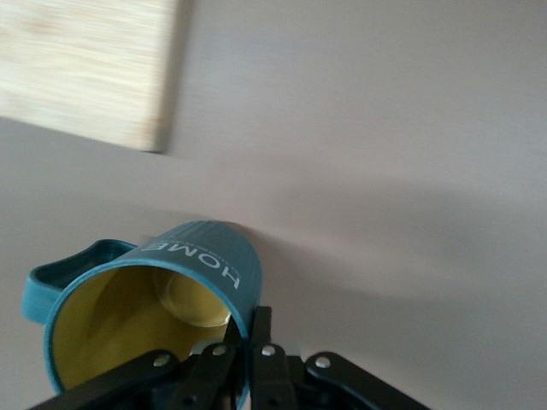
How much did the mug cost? I can't tell the mug's price from the photo.
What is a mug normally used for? Drinking hot beverages
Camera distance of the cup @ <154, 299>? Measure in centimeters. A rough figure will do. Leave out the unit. 21
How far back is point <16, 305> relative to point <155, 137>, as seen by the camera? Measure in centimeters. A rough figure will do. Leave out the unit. 4
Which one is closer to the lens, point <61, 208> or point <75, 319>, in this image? point <75, 319>
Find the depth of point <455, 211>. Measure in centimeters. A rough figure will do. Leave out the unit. 20
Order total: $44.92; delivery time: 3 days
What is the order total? The order total is $44.92.
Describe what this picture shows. A robot gripper is at a blue mug with a yellow inside that lies on its side on a pale surface, with part of a light wooden board nearby.
